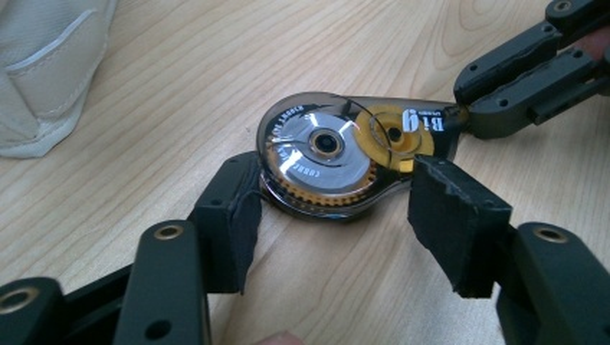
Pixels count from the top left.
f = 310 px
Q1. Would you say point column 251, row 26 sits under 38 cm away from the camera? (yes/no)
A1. Yes.

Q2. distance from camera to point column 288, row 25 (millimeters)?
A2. Approximately 162 mm.

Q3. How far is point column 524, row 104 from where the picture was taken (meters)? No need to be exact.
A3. Approximately 0.12 m.

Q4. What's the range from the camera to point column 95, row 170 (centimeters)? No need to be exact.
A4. Approximately 11 cm.

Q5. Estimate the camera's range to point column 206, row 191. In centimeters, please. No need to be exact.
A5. Approximately 7 cm.

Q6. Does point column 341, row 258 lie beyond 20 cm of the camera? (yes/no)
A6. No.

